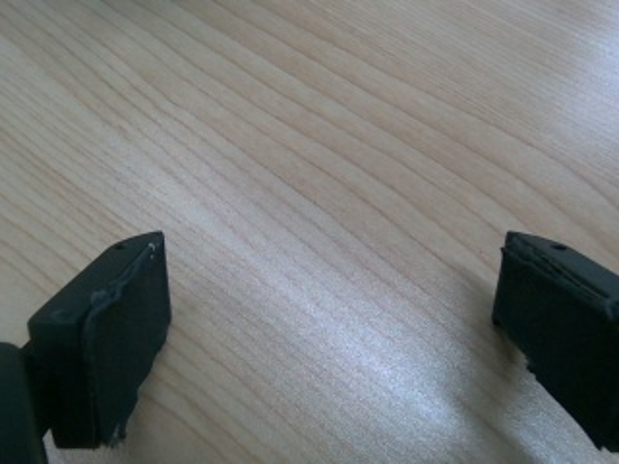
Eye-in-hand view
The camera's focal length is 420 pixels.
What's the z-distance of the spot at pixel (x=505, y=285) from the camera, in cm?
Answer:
8.6cm
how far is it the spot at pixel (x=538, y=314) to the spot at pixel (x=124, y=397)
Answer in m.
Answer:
0.072m
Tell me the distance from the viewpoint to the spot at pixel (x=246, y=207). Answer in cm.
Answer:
11.7cm
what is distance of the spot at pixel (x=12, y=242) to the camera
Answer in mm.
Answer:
111mm
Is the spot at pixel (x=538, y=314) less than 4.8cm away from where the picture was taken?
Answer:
Nope
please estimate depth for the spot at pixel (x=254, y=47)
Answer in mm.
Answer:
150mm
